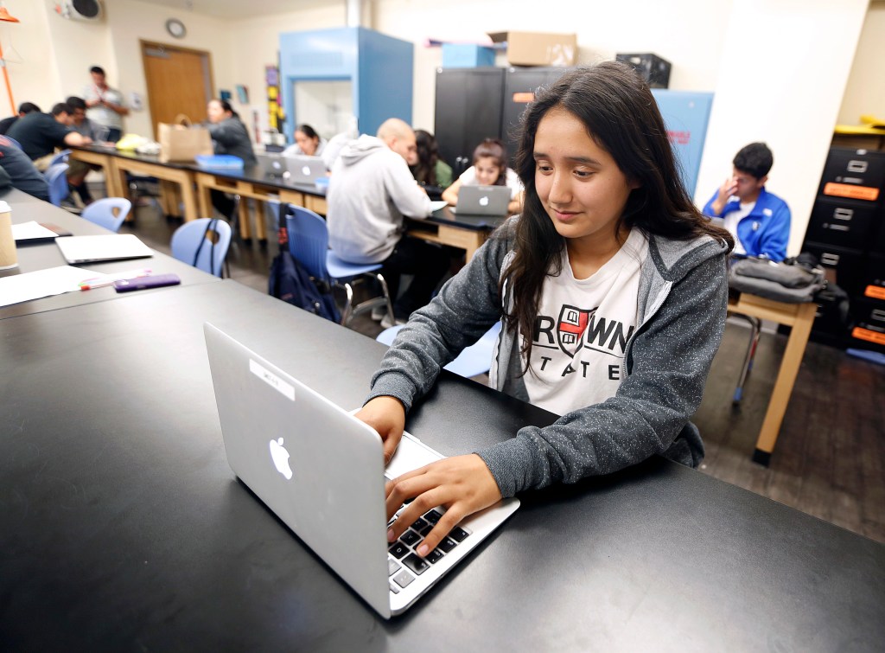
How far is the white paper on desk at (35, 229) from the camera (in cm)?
186.8
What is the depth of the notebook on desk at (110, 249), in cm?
167.1
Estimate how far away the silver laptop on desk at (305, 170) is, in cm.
360.0
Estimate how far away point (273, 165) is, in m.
4.102
